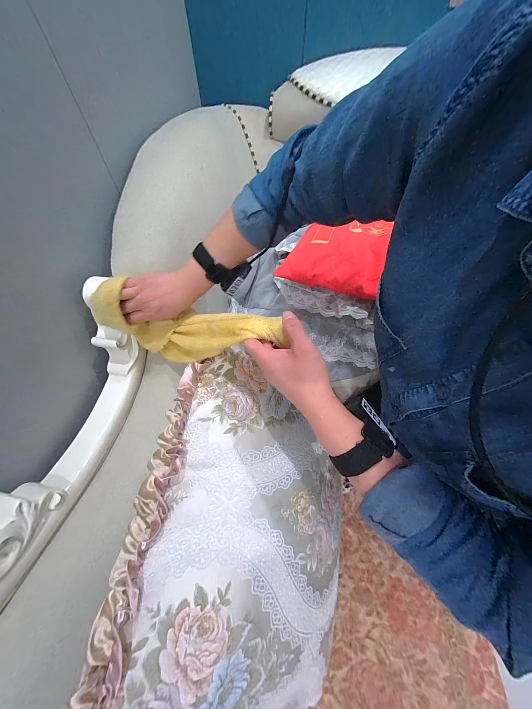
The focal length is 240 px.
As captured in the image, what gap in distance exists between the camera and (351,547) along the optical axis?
0.613 meters

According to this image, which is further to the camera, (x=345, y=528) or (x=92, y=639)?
(x=345, y=528)

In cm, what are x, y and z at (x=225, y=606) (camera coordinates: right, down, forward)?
(-5.2, 32.1, 30.7)

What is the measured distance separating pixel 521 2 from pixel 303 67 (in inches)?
31.79

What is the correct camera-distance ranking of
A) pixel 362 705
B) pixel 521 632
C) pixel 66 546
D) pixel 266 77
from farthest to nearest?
pixel 266 77 → pixel 362 705 → pixel 66 546 → pixel 521 632

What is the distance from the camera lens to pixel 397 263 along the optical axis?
222 millimetres

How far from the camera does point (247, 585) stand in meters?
0.324

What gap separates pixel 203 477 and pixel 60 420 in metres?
0.294

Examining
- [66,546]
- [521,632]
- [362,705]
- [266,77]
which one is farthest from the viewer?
[266,77]

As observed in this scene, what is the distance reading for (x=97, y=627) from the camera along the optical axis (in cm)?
29.1

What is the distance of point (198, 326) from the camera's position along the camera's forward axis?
1.362 ft

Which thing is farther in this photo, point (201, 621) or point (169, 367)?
point (169, 367)

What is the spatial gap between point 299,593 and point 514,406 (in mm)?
395

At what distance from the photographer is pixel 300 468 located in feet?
1.382

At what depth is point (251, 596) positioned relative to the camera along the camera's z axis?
321mm

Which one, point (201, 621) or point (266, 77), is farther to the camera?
point (266, 77)

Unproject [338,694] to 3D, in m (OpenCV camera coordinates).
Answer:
(0.144, 0.673, 0.477)

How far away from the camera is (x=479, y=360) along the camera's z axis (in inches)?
7.14

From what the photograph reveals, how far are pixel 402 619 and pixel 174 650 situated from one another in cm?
53.7

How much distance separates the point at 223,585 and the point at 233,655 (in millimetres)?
70

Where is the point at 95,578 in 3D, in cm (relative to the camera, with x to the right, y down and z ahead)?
(-24.8, 32.6, 35.1)

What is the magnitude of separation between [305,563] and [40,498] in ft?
1.334

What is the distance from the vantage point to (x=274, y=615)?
1.081ft
